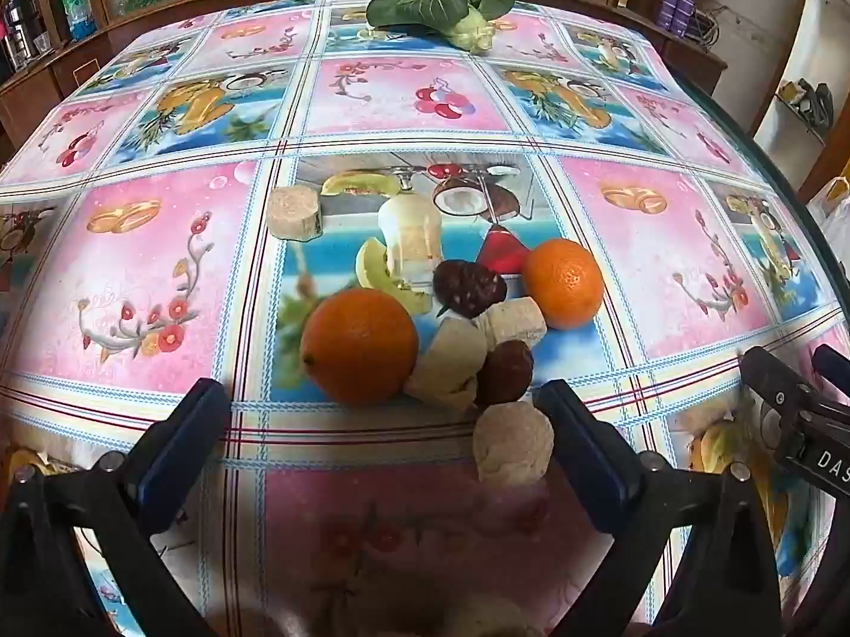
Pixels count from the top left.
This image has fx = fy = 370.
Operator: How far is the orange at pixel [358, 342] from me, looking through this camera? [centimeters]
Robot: 9.2 cm
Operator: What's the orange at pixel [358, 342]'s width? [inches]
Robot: 1.2 in
